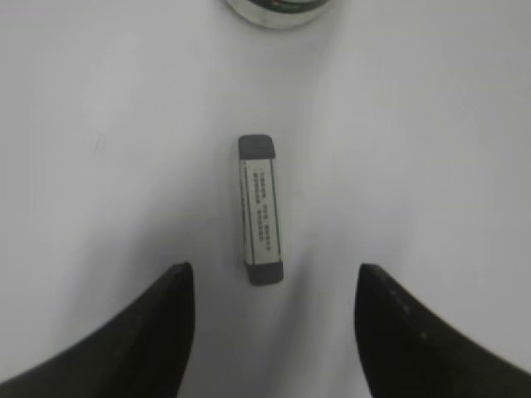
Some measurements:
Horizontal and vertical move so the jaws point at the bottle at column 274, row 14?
Right by 0.1 cm, up by 7.8 cm.

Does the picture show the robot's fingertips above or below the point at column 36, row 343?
Above.

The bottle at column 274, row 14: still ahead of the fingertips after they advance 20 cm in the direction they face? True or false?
False.

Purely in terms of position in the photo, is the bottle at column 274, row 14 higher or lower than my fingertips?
Higher.

